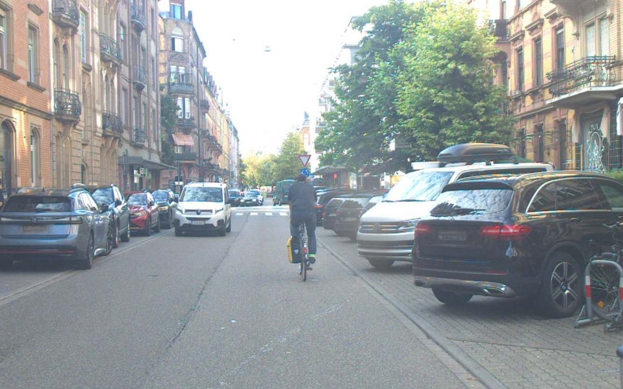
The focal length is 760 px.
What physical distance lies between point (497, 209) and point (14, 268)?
9.07m

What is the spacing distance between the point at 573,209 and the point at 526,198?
2.06ft

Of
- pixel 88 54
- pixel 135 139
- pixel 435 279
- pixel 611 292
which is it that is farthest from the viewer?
pixel 135 139

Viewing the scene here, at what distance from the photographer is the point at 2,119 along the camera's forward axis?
22.6m

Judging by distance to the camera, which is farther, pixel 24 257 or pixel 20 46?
pixel 20 46

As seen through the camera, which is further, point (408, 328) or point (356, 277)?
point (356, 277)

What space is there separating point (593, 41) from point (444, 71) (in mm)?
5665

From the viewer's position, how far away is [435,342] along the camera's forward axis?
7.77 metres

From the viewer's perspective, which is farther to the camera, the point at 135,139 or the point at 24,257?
the point at 135,139

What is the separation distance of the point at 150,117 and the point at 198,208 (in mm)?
27237

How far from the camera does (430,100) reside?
33387mm

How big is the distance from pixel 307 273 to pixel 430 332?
15.9 feet

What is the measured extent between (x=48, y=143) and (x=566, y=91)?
19066mm

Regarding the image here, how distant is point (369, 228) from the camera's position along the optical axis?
48.7 feet

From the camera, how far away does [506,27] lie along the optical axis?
37.3 metres

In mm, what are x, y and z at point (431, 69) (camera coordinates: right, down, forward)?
(5005, -4993, 31878)

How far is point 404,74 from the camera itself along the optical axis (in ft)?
125

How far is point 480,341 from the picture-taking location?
306 inches

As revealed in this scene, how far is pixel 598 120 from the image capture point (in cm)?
2861

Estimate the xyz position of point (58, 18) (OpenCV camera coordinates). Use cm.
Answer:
(-958, -635, 2824)

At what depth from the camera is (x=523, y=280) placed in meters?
8.54

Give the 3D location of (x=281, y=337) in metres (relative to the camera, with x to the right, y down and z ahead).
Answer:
(-0.32, 1.44, 8.00)

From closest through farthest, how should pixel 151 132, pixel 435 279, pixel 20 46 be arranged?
pixel 435 279, pixel 20 46, pixel 151 132
